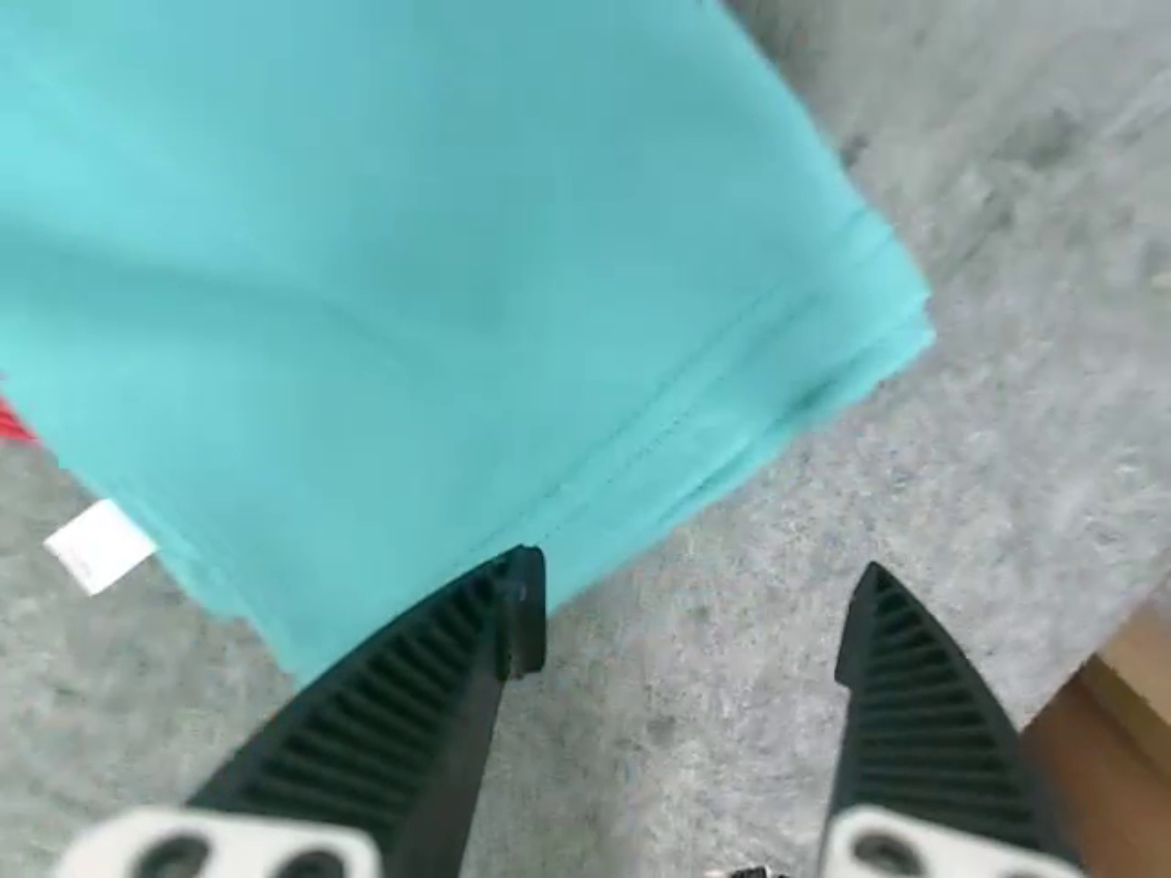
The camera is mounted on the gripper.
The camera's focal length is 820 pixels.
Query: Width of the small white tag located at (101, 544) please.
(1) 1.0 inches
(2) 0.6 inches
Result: (2)
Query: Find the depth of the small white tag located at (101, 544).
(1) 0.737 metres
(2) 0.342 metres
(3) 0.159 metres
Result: (3)
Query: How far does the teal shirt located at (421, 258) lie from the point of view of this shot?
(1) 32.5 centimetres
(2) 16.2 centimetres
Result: (2)
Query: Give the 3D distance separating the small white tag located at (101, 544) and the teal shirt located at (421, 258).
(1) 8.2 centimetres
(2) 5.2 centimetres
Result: (1)
